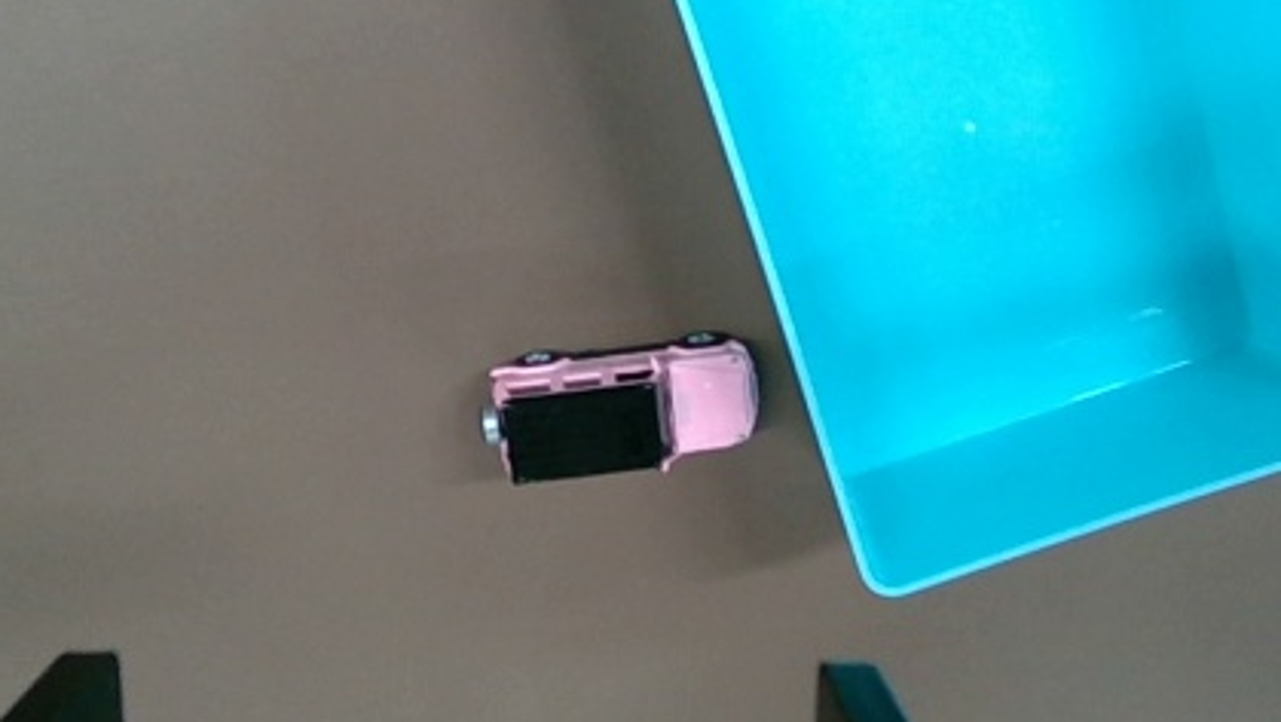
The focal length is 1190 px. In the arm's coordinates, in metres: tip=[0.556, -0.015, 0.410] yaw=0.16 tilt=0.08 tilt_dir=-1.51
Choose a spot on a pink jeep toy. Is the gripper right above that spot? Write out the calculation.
Pink jeep toy: pixel (606, 411)
Spot straight below the gripper: (532, 215)
Gap right in the picture ≈ 0.033 m
Gap up in the picture ≈ -0.086 m
Picture right, in the arm's axes = (cos(yaw), sin(yaw)) = (cos(0.16), sin(0.16)) = (0.987, 0.159)
Picture up, in the arm's axes = (-sin(yaw), cos(yaw)) = (-0.159, 0.987)
Move = gap right · picture right + gap up · picture up = 0.033 · (0.987, 0.159) + (-0.086) · (-0.159, 0.987) = (0.046, -0.080) m
New position = tip + move = (0.556, -0.015) + (0.046, -0.080) = (0.602, -0.095) m
Distance to move = √(0.046² + (-0.080)²) = 0.092 m
Lined up (within 0.02 m)? 0.092 ≥ 0.02, so no
